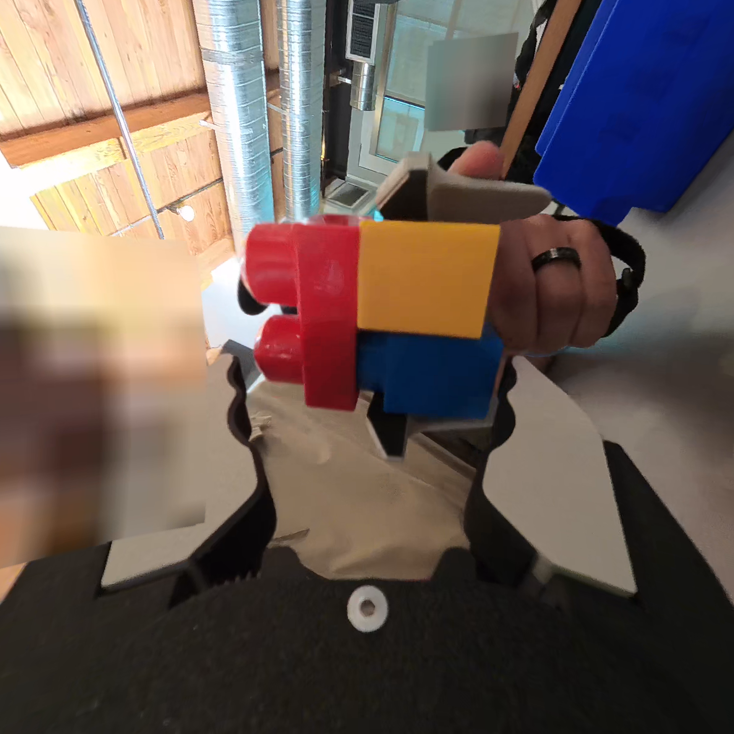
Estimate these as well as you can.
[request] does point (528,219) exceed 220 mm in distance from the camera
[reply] no
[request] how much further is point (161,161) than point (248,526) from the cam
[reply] Around 2739 mm deeper.
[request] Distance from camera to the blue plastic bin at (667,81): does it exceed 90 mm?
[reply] yes
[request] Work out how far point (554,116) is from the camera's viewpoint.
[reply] 388 mm from the camera.
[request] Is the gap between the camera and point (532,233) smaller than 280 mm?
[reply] yes
